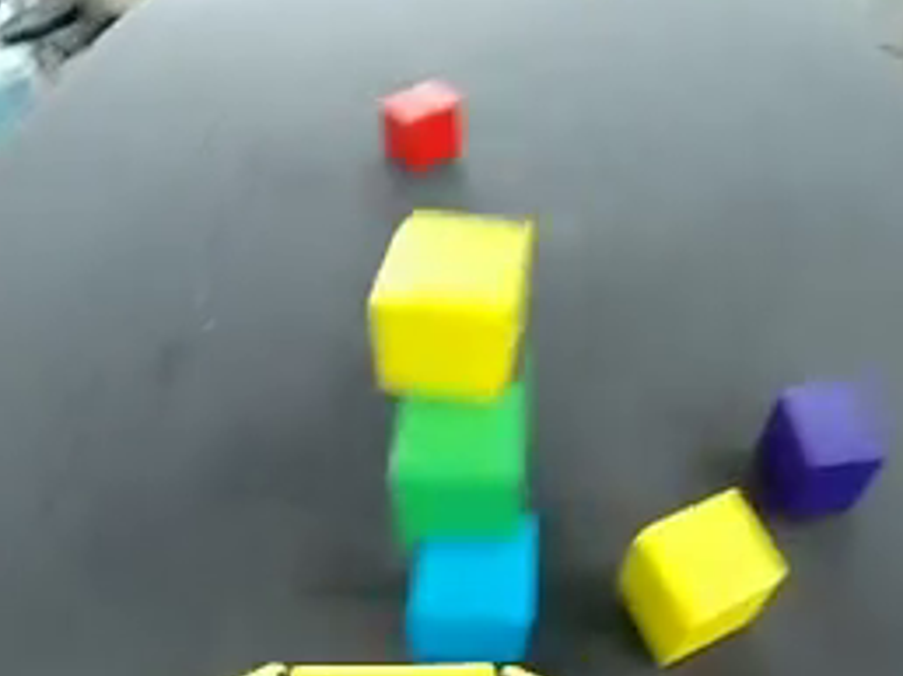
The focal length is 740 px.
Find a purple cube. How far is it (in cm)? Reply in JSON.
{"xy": [820, 453], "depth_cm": 19.5}
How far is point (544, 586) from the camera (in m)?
0.210
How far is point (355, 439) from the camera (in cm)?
25.1
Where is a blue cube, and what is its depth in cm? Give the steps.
Position in the image: (470, 611)
Opposite edges: (411, 590), (537, 590)
Apparent size = 537 - 411 = 126 px
Physical size ≈ 3.1 cm
Distance = focal length · physical size / apparent size = 740 · 3.1 / 126 = 18.2 cm
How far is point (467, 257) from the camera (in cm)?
16.9
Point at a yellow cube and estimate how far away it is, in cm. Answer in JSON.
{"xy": [446, 302], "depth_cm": 16.0}
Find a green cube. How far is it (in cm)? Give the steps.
Position in the image: (453, 453)
Opposite edges: (454, 399), (466, 539)
Apparent size = √((466 - 454)² + (539 - 399)²) = 141 px
Physical size ≈ 3.5 cm
Distance = focal length · physical size / apparent size = 740 · 3.5 / 141 = 18.4 cm
